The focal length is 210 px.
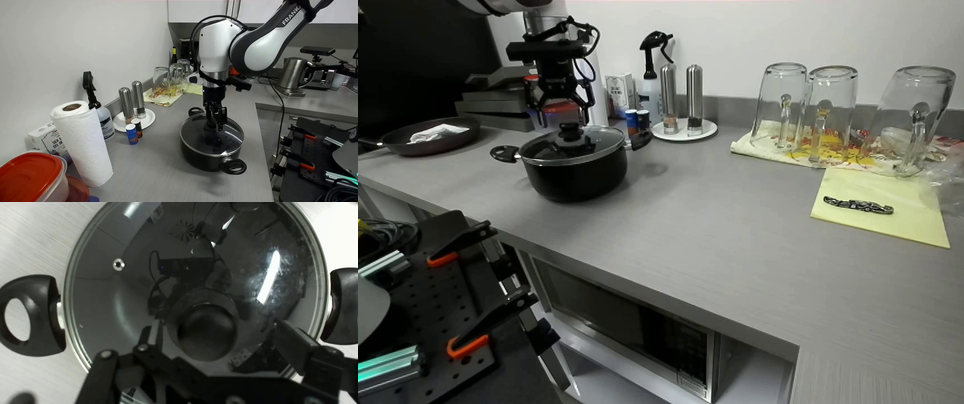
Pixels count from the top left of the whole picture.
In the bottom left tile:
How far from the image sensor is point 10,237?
0.920 ft

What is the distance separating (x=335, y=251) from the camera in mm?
299

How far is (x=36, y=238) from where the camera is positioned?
0.282 meters

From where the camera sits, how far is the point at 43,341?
0.204m

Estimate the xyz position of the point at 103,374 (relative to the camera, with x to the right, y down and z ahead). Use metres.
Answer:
(-0.035, 0.032, 0.094)

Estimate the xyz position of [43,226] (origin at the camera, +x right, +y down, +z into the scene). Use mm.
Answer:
(-185, -104, 279)

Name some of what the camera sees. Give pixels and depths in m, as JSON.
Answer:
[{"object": "knob", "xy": [207, 332], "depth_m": 0.153}]

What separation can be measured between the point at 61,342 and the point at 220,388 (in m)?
0.194

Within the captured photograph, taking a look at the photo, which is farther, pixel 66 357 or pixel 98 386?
pixel 66 357

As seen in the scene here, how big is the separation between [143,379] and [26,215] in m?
0.292

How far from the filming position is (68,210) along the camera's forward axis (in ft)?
0.902

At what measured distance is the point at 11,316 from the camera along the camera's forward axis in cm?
30.8

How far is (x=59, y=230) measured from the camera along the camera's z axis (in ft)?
0.920

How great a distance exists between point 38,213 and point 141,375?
0.925ft

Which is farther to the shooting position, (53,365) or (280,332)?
(53,365)

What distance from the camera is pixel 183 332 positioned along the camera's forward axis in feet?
0.509

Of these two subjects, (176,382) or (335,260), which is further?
(335,260)

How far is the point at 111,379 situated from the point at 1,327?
0.174 m
